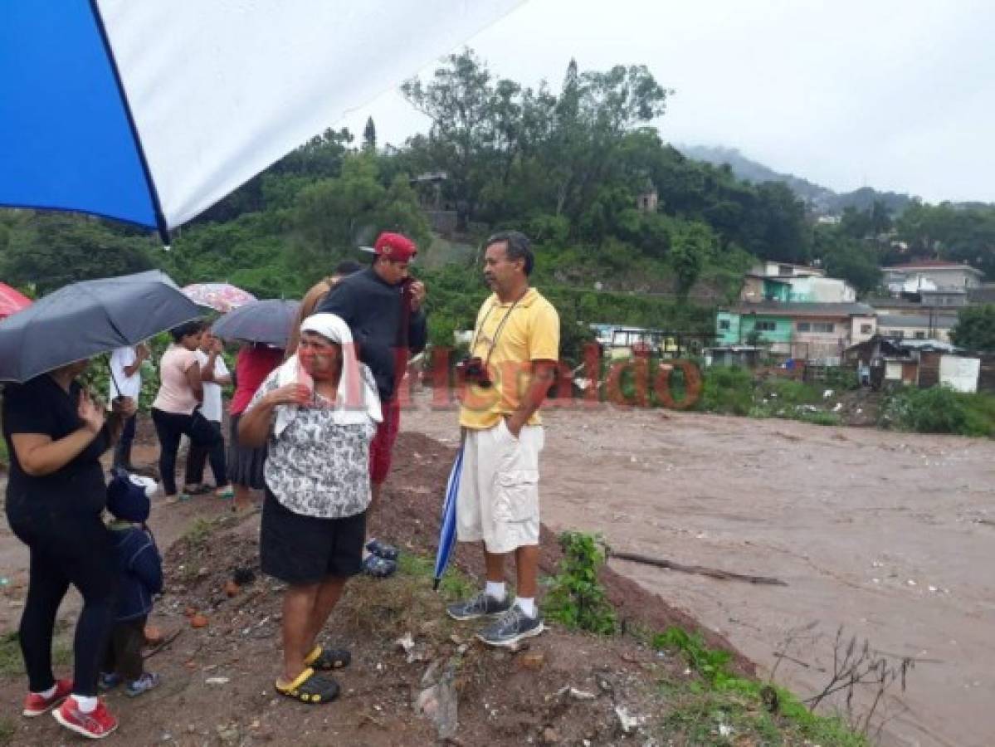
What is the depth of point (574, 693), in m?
2.711
